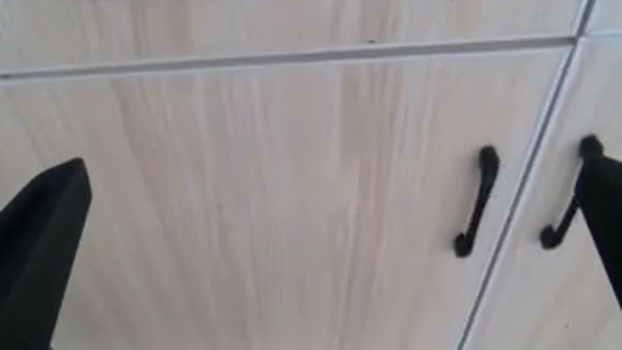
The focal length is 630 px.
(1) camera to pixel (590, 339) distance pls
(A) 0.82 m
(B) 0.40 m
(C) 1.69 m
(D) 3.48 m
Solution: A
(2) what is distance of pixel (354, 47) to the camera
(A) 0.40 m
(B) 0.24 m
Solution: A
(3) Taking 2 m as the threshold, is pixel (474, 349) beyond it from the camera?
(A) Yes
(B) No
Solution: B
(4) How far off is pixel (333, 165) from whoever took this picture?
(A) 0.49 m
(B) 0.33 m
Solution: A
